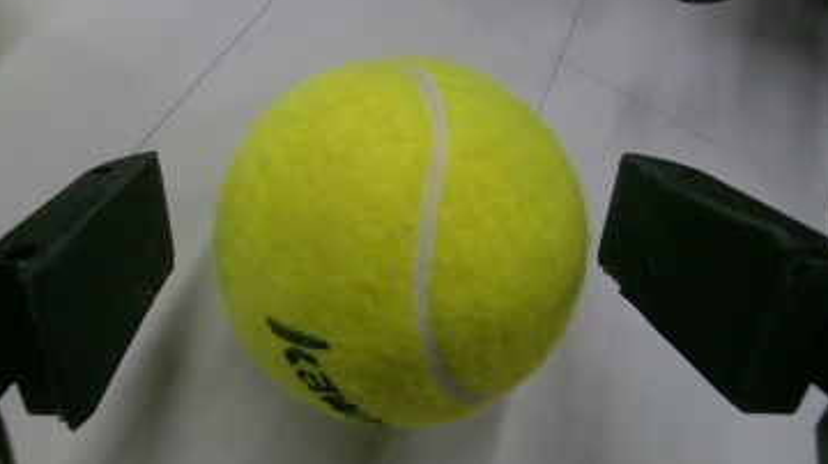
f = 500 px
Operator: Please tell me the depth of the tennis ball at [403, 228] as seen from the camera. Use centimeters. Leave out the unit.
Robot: 6.4
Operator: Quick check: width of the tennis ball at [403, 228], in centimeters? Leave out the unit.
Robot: 5.7
